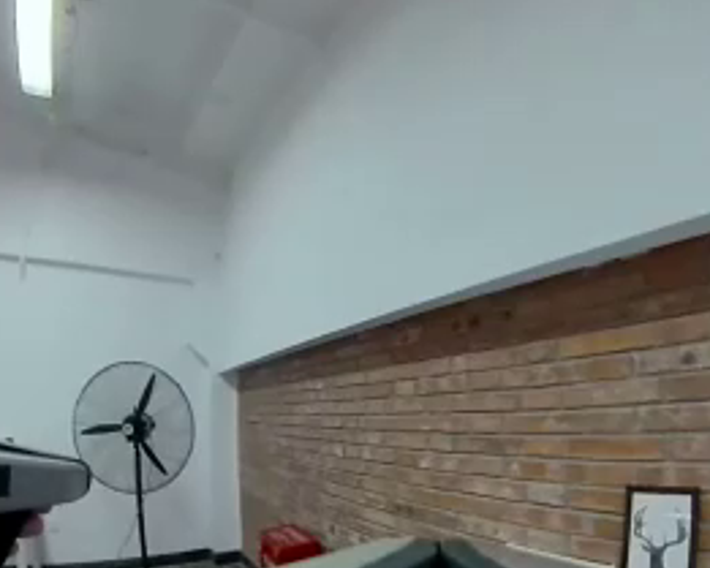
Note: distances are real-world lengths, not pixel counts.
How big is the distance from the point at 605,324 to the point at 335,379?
1242 mm

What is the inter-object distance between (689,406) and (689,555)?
0.290 metres

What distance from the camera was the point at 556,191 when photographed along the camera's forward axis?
80.2cm

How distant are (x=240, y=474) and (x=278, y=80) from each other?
2.769 meters

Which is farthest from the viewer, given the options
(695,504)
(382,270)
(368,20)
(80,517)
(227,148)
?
(227,148)

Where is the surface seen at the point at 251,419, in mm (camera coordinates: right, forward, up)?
(-734, 2756, -918)

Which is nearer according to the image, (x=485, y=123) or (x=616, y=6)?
(x=616, y=6)

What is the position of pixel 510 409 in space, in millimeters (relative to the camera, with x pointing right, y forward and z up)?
(395, 969, -322)

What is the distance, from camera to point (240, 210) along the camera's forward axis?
316.1 cm

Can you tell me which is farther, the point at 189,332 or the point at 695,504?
the point at 189,332

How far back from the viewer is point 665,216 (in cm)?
58.8

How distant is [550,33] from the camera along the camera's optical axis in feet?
2.854

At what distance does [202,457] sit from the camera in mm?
3015

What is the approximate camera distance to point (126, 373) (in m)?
2.479

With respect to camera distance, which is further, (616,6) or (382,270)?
(382,270)

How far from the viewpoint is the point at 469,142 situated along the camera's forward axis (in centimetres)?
106.8

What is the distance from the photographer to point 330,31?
2.245 m

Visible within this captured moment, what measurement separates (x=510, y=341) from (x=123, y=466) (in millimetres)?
2487

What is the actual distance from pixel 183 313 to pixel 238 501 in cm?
151.5

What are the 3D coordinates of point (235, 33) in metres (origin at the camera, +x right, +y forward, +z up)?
(-0.735, 2.286, 1.460)

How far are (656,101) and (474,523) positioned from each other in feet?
3.686

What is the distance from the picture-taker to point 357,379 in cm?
163.9

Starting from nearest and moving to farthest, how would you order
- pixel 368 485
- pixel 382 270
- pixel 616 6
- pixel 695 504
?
pixel 695 504 → pixel 616 6 → pixel 382 270 → pixel 368 485
